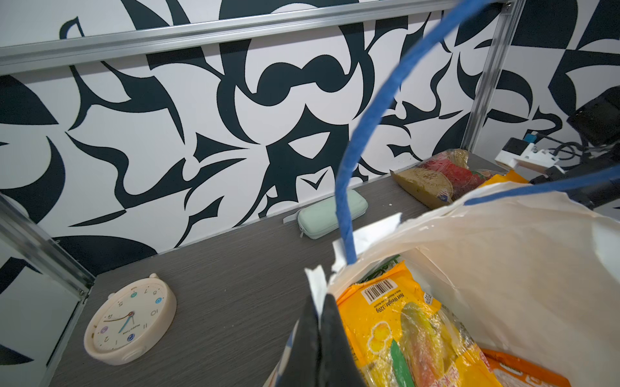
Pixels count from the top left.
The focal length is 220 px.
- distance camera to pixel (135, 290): 420 millimetres
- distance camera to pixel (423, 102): 658 millimetres
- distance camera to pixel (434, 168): 577 millimetres
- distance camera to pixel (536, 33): 567 millimetres
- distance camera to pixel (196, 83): 421 millimetres
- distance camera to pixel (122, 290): 415 millimetres
